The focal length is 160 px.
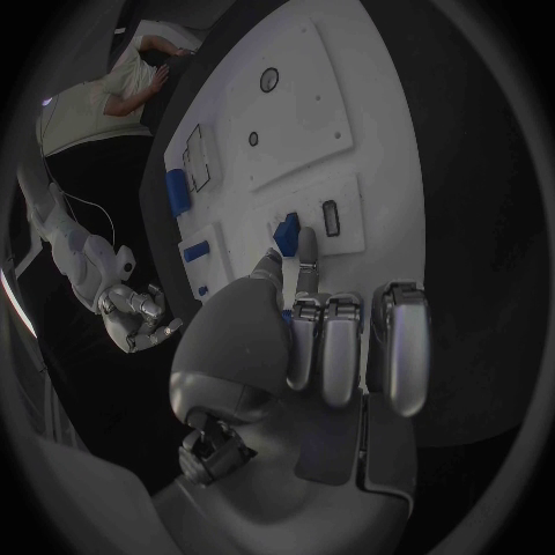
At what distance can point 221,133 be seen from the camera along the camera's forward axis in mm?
160

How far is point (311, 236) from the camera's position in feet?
0.417

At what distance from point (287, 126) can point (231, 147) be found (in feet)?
0.269

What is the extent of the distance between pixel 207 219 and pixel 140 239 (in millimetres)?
532

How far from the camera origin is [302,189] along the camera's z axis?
0.131 metres

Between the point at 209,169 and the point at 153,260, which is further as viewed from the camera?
the point at 153,260

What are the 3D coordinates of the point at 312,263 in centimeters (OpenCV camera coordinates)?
(2.8, -1.1, 13.1)

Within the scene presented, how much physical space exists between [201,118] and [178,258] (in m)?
0.280

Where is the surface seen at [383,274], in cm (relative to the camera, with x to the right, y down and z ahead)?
(9.2, -0.3, 12.1)

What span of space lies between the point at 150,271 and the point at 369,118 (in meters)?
0.755

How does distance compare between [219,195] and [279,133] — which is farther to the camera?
[219,195]

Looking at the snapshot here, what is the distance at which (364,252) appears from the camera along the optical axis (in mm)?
124

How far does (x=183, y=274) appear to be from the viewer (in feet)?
1.205

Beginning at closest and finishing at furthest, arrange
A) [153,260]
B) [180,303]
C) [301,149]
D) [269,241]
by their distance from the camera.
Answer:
[301,149]
[269,241]
[180,303]
[153,260]

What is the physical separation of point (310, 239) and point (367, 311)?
7.9cm

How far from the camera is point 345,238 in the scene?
4.83 inches

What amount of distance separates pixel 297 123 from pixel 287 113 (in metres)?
0.013

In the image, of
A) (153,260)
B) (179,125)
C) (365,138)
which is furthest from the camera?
(153,260)

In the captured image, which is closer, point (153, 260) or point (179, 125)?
point (179, 125)

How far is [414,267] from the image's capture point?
10.2 cm

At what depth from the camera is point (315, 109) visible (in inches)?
3.79

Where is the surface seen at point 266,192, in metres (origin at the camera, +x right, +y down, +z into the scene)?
(-0.013, -0.073, 0.157)

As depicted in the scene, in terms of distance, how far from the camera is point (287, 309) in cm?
19.4
